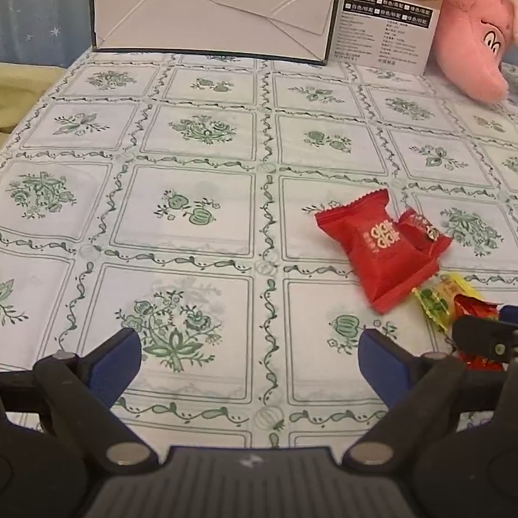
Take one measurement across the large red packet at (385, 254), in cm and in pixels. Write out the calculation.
True size ≈ 6.1 cm
Edges: (351, 202), (410, 292)
Size in the image = √((410 - 351)² + (292 - 202)²) = 108 px
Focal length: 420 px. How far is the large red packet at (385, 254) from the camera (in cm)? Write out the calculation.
Distance from the camera = focal length × true size / size in the image = 420 × 6.1 / 108 = 23.7 cm
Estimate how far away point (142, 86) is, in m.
0.366
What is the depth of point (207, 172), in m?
0.284
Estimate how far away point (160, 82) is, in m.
0.378
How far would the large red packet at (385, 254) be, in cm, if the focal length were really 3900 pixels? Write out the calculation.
Distance from the camera = focal length × true size / size in the image = 3900 × 6.1 / 108 = 220.3 cm
